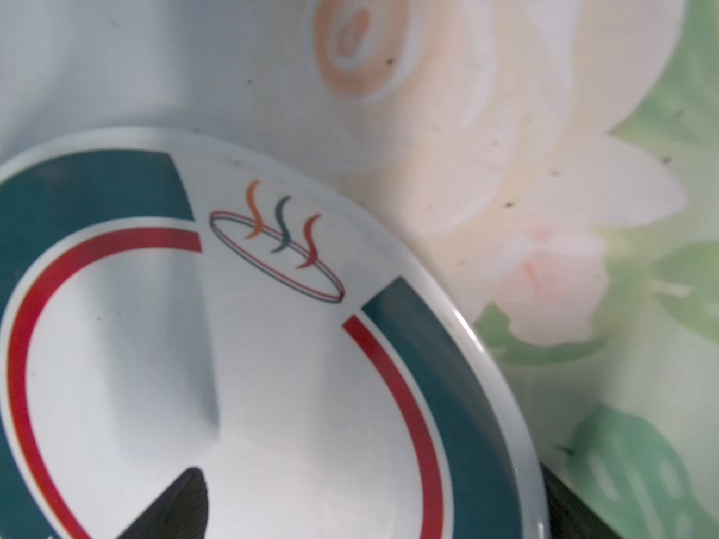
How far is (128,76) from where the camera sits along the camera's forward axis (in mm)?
91

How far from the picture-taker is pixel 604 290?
7.9 centimetres

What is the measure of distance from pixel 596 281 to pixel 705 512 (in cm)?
6.0

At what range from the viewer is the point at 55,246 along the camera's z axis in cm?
10.8

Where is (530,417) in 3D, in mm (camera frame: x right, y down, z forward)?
(42, 34, 90)

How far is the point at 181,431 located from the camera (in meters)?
0.114

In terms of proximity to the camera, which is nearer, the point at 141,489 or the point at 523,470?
the point at 523,470

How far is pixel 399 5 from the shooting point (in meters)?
0.074

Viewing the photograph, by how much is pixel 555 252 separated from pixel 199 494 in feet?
0.322

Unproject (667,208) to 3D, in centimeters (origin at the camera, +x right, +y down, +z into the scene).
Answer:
(6.0, -1.1, 7.2)

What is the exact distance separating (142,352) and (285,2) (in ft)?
0.319

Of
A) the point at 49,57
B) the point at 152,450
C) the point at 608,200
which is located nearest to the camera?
the point at 608,200

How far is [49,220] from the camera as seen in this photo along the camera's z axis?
0.106 m

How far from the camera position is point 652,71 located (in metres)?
0.067

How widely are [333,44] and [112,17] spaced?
5.6 cm

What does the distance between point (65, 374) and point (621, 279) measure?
0.161m

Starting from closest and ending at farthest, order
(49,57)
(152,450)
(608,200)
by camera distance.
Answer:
(608,200) → (49,57) → (152,450)

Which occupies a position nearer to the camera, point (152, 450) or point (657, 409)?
point (657, 409)

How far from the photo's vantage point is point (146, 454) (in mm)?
120

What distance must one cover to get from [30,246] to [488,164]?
0.131m

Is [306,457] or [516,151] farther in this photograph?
[306,457]

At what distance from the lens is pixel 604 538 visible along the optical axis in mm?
66

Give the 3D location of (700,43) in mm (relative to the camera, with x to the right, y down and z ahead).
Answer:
(59, -37, 65)
